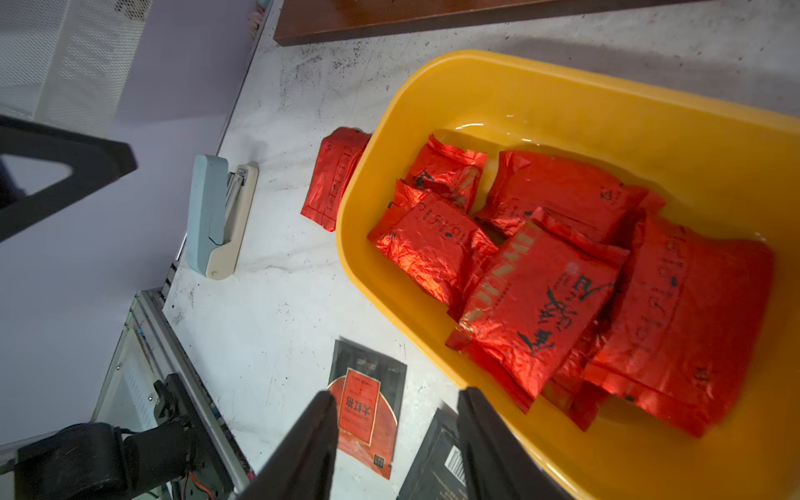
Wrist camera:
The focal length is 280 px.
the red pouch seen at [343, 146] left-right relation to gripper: Left.
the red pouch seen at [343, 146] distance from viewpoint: 0.296 m.
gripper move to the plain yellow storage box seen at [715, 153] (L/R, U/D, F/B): Right: 0.147 m, up: 0.065 m and forward: 0.072 m.
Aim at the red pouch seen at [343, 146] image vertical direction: Up.
